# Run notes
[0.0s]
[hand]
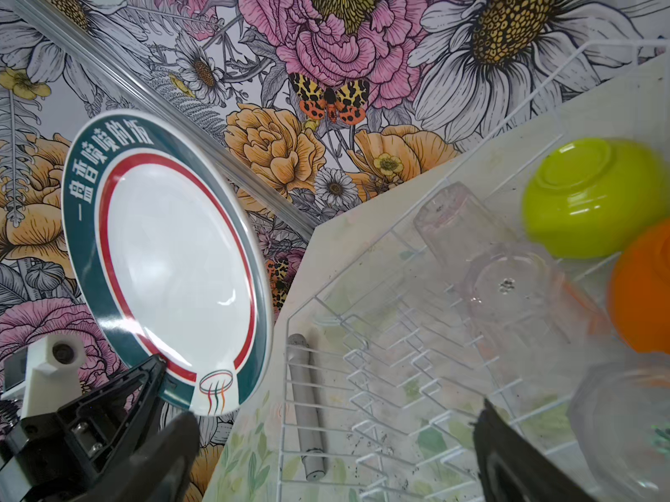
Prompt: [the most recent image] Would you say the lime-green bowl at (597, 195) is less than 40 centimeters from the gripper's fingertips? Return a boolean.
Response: true

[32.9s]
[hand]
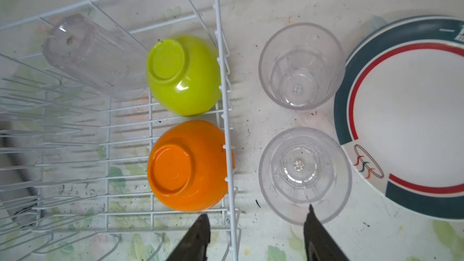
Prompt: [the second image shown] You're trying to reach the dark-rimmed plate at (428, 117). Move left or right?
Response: right

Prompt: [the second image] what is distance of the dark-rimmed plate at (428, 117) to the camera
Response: approx. 21.1 centimeters

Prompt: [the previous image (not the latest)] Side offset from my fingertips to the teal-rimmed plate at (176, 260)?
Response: left: 11.3 centimeters

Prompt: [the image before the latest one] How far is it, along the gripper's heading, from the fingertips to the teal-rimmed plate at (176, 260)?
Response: approx. 12.4 centimeters

